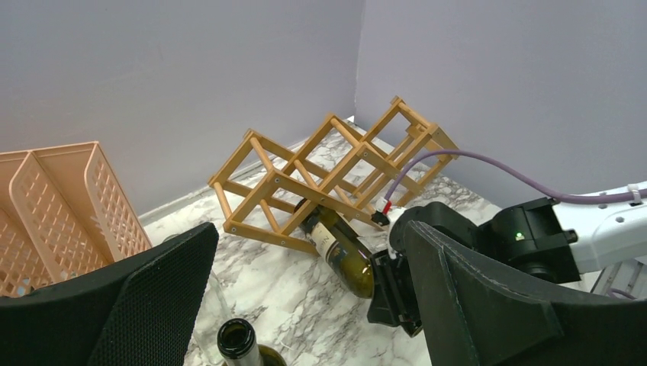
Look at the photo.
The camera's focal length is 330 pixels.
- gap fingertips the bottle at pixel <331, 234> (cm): 41
